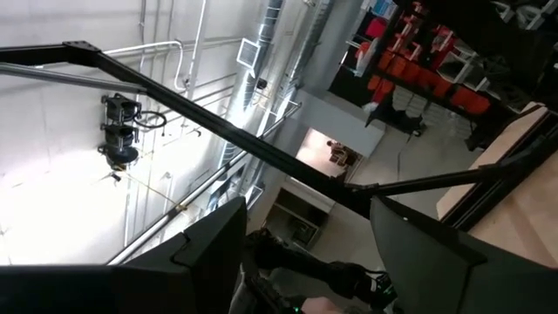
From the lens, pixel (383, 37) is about 204.5 cm away.
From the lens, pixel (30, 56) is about 63.8 cm away.
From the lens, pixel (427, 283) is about 7.0 cm away.
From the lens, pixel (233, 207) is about 9.3 cm away.
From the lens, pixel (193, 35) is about 324.7 cm away.
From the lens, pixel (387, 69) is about 237.1 cm away.
